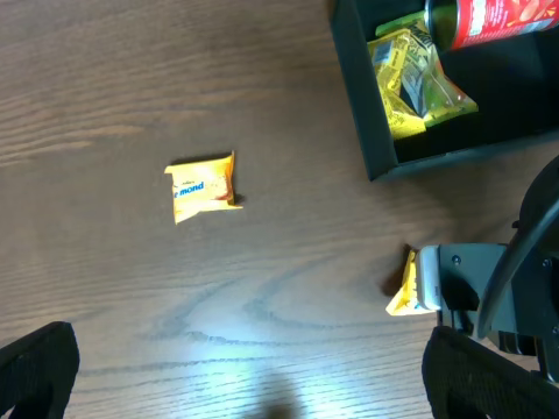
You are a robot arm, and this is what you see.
Given 40 inches, is the point at x=448, y=78 nearer the camera than that?
Answer: Yep.
Estimate the camera's range to the point at x=252, y=385. Report lengths in inches. Round it. Leave out the unit.
Answer: 15
What distance separates the point at x=252, y=385 from the point at x=245, y=47, in inches? Round it. Leave out the unit.
Answer: 14
